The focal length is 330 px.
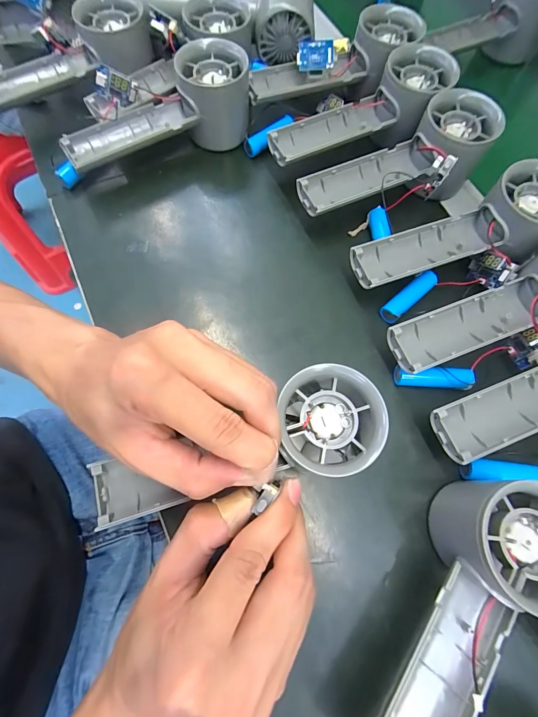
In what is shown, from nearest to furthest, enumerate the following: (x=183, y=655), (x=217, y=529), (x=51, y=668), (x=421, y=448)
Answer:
(x=183, y=655), (x=217, y=529), (x=421, y=448), (x=51, y=668)

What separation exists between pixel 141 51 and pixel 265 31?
0.114m

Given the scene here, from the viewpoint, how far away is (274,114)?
0.971ft

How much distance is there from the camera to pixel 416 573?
0.640 ft

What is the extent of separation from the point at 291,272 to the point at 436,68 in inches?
8.11

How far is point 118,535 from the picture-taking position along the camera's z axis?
350 millimetres

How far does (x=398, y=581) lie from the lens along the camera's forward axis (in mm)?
194

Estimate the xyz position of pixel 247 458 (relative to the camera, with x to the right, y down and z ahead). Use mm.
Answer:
(-9, 42, 141)

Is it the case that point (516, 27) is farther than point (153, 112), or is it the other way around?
point (516, 27)

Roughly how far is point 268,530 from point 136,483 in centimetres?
8.2

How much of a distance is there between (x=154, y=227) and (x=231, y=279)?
7.8 cm

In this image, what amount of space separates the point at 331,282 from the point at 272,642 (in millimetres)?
222

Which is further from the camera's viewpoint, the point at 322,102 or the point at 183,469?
the point at 322,102

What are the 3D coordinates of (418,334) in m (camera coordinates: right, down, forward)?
(0.101, -0.016, 0.226)

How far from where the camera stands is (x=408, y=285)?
0.250m

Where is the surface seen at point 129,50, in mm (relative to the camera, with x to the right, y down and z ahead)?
(-116, -257, 276)

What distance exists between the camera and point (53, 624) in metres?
0.265

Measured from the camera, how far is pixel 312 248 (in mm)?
275

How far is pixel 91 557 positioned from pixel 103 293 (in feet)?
0.855

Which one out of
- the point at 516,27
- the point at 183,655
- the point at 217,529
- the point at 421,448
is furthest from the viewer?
the point at 516,27

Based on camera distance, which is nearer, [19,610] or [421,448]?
[421,448]

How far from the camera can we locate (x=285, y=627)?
0.134 meters

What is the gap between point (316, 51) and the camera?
0.277 m
